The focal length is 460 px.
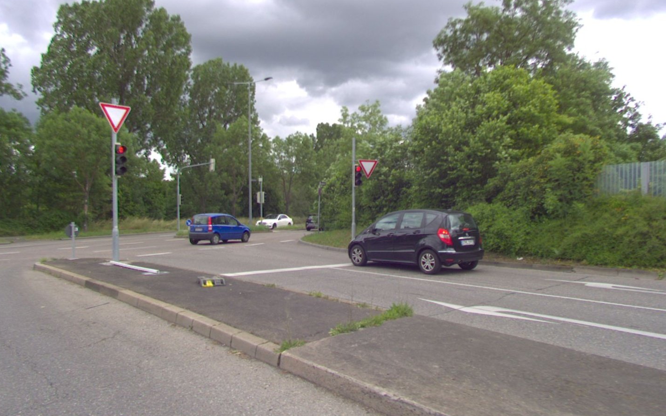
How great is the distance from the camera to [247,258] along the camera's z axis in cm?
1547

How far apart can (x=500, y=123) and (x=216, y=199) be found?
2081 inches

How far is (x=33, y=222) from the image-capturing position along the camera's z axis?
3769cm

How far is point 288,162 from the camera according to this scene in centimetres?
5858

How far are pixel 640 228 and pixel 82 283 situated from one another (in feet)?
39.8

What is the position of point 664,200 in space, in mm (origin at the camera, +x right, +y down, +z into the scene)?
(7638, -175, 10822)

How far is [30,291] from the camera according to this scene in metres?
8.45

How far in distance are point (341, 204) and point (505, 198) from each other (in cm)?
896

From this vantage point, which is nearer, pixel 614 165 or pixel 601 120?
pixel 614 165

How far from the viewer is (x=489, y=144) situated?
1534 centimetres

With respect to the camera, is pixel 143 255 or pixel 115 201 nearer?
pixel 143 255

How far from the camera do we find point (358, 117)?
77.6ft

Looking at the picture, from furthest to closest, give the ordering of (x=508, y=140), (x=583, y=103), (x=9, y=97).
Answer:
(x=9, y=97) → (x=583, y=103) → (x=508, y=140)

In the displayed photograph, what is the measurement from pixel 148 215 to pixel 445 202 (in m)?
46.1

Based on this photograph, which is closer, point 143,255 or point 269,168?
point 143,255

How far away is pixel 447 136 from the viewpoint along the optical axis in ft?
52.5

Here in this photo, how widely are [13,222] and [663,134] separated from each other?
146ft

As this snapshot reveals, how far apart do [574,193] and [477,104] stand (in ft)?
19.0

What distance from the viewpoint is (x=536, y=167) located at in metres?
13.7

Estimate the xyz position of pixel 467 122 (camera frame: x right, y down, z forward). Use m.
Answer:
(4.85, -3.00, 16.79)

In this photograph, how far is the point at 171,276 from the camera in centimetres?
935

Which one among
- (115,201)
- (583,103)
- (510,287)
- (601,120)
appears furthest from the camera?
(115,201)

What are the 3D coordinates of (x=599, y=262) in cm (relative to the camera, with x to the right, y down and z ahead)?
(637, 128, 1121)
